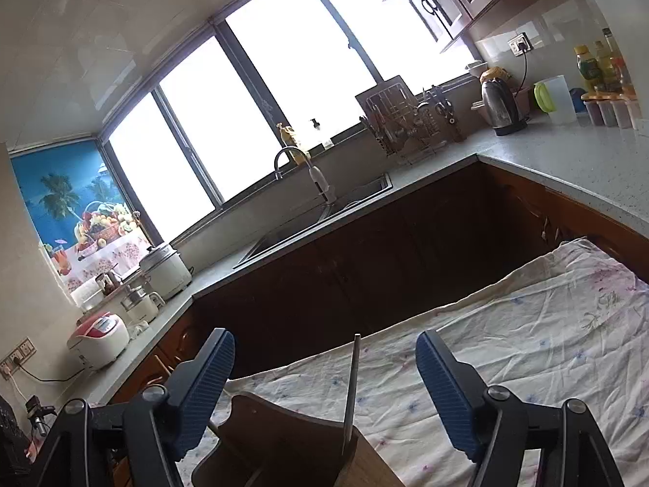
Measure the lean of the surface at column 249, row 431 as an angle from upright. About 15 degrees.
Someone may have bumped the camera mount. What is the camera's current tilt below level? About 18 degrees.
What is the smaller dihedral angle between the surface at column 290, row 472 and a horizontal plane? About 51 degrees.
